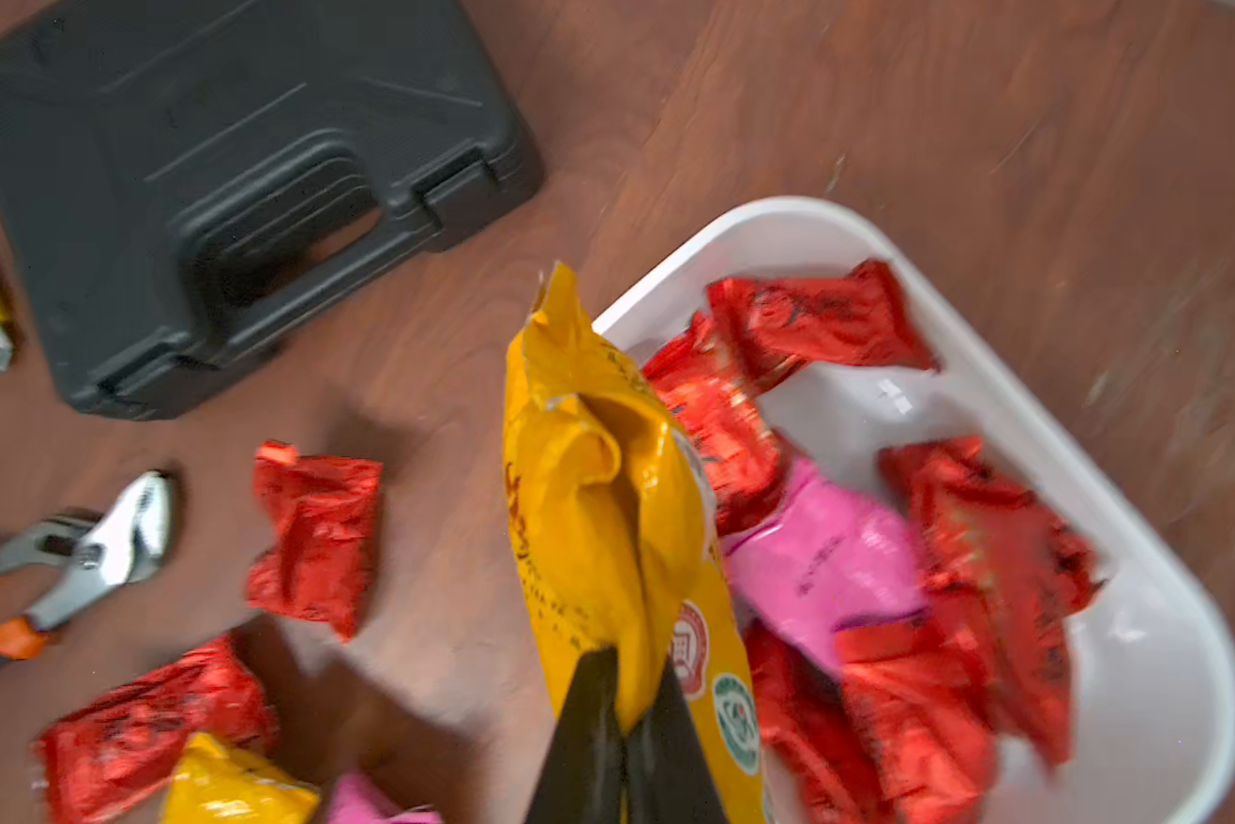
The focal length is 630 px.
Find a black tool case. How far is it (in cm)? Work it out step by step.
Pixel: (254, 95)
Opposite edges: (18, 270), (455, 1)
Size in pixels = √((455 − 18)² + (270 − 1)²) = 513 px
Real size ≈ 22.0 cm
Distance = focal length × real size / size in pixels = 630 × 22.0 / 513 = 27.0 cm
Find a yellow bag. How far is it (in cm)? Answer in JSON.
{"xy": [235, 811], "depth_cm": 25.1}
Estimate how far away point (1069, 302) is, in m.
0.306
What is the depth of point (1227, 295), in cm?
30.2
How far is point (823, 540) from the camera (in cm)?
24.5
